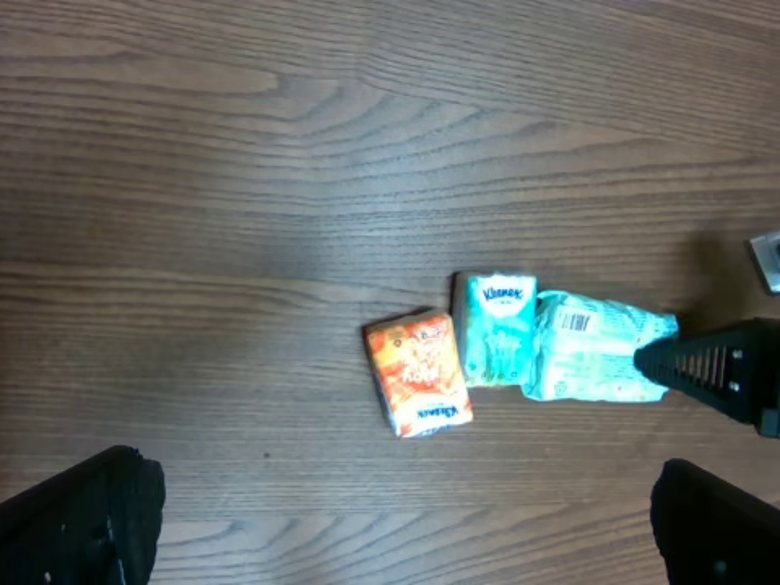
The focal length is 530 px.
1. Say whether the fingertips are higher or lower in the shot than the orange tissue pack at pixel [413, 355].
lower
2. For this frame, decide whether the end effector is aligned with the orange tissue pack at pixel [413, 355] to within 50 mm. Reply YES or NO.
NO
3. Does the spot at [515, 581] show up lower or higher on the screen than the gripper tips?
lower
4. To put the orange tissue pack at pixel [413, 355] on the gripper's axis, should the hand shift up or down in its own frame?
down
